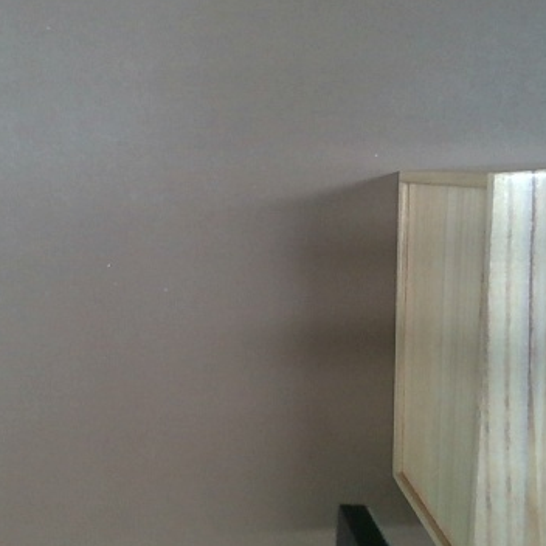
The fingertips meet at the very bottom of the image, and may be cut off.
depth of the wooden box at (543, 397): 449mm
TCP lateral offset to the wooden box at (543, 397): 269mm to the right
